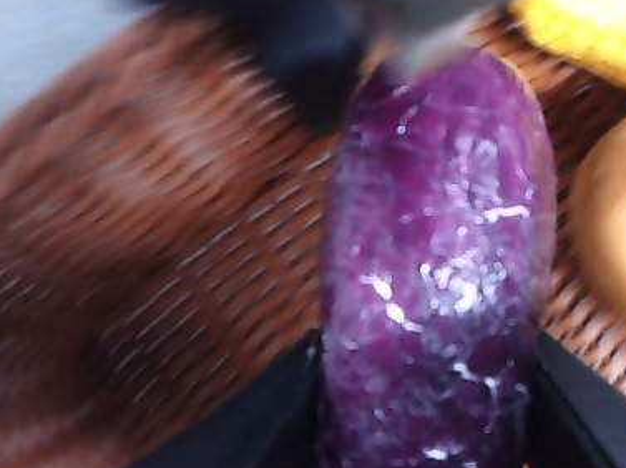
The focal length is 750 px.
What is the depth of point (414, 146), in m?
0.10
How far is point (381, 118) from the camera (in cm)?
10.2
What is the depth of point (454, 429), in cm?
9.7
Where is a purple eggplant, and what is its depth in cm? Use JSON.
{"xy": [437, 314], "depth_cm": 9.4}
